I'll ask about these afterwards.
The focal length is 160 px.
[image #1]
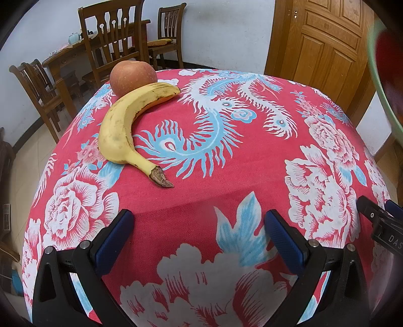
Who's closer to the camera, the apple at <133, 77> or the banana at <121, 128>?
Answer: The banana.
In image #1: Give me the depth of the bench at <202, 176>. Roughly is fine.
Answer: 14 cm.
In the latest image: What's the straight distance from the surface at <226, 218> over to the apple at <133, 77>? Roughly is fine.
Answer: 21 cm.
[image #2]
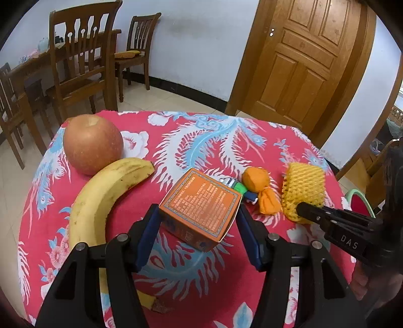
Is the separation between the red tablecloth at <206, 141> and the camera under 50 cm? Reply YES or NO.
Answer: YES.
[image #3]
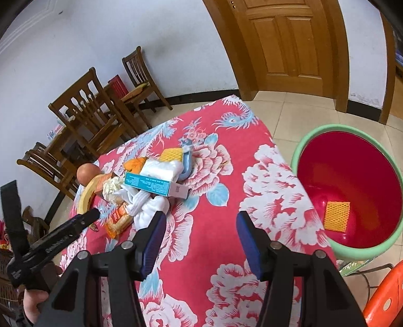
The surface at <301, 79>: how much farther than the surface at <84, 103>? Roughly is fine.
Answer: 24 cm.
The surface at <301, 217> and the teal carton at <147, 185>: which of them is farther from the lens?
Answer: The teal carton at <147, 185>.
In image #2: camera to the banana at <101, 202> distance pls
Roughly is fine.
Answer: 11 cm.
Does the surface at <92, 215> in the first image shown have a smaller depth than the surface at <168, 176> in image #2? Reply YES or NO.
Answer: YES.
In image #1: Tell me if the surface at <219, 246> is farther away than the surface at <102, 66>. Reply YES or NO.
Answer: NO.
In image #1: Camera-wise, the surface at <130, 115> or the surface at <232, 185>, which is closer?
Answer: The surface at <232, 185>.
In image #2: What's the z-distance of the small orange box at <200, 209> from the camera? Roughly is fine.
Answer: 10 cm.
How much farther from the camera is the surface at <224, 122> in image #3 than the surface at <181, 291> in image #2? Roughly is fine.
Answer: 23 cm.
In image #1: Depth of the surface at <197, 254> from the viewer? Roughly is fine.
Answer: 10 cm.
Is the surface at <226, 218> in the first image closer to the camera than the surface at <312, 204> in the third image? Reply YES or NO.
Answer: YES.
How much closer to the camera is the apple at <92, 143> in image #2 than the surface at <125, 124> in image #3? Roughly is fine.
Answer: 106 cm.
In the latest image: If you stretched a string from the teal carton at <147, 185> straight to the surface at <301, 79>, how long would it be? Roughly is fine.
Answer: 152 cm.
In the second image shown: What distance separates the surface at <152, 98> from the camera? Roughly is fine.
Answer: 143 cm.
